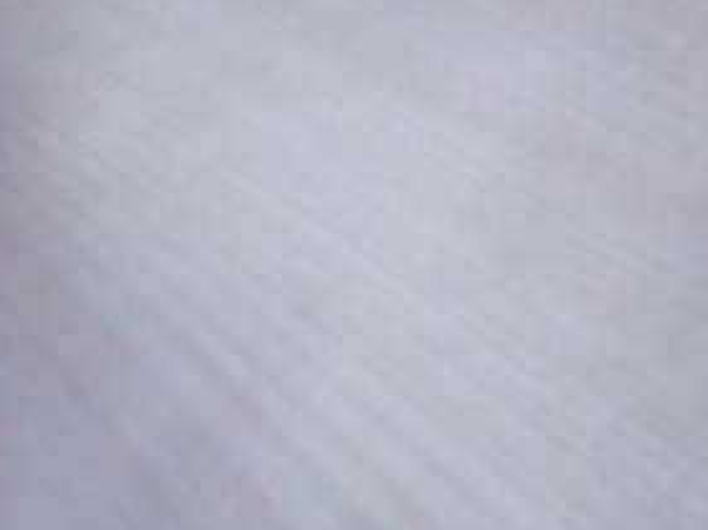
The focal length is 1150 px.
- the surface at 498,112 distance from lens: 0.148 m
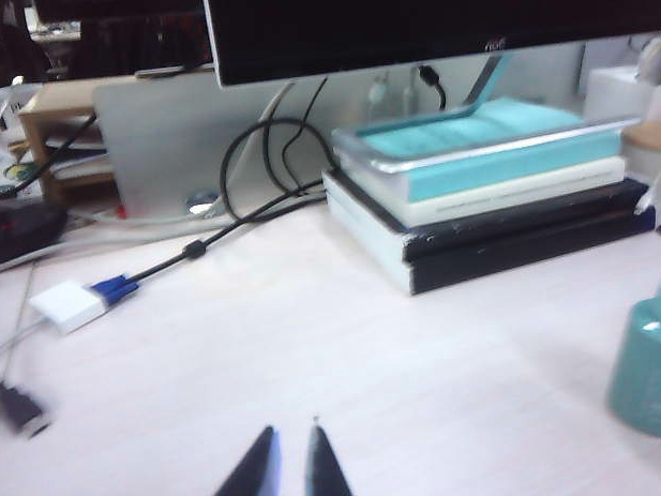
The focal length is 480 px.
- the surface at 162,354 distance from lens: 0.372 m
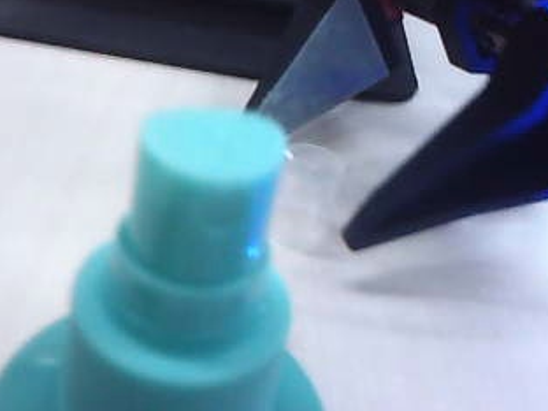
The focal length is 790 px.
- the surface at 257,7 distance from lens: 0.358 m
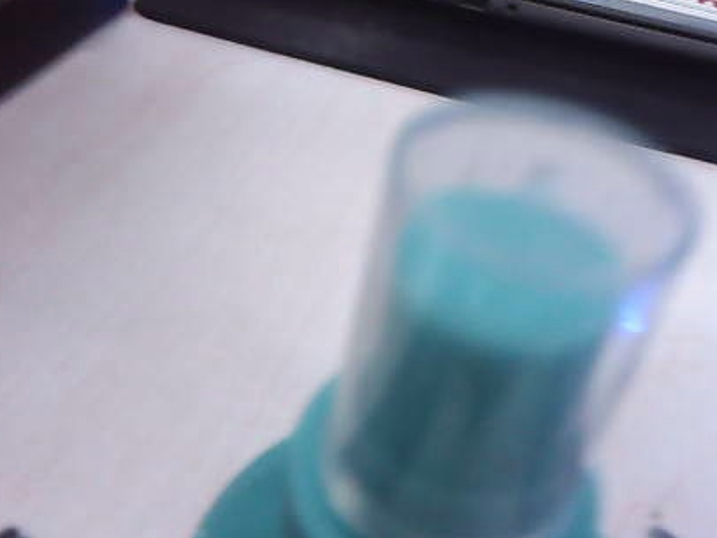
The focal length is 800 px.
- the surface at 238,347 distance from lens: 0.190 m
